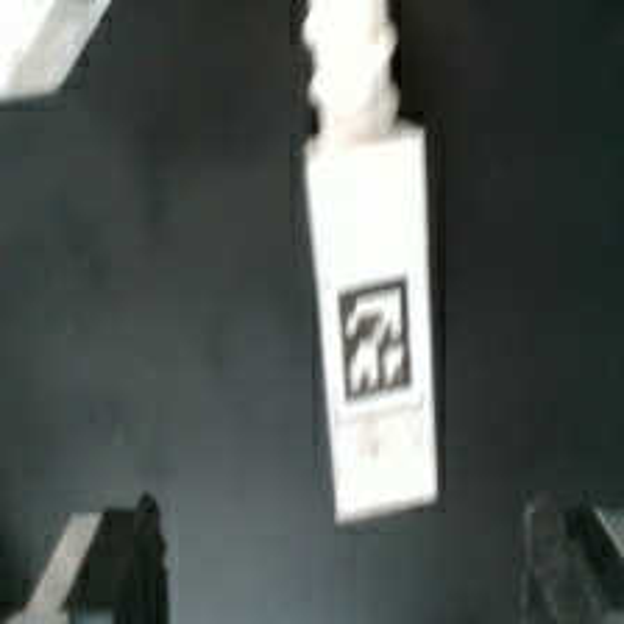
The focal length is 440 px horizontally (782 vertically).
1. depth check: point column 410, row 160 vs point column 79, row 408, which is farther
Tell me briefly.
Point column 79, row 408 is more distant.
2. Could you check if point column 383, row 240 is closer to the camera than 0.3 metres?
Yes
3. 0.06 metres — is point column 149, row 249 closer than that to the camera?
No
4. I need to know: is point column 18, row 458 over 0.08 metres from the camera?
Yes
5. What's the distance from my viewpoint to point column 477, row 37? Tell me briefly.
0.141 metres, roughly.
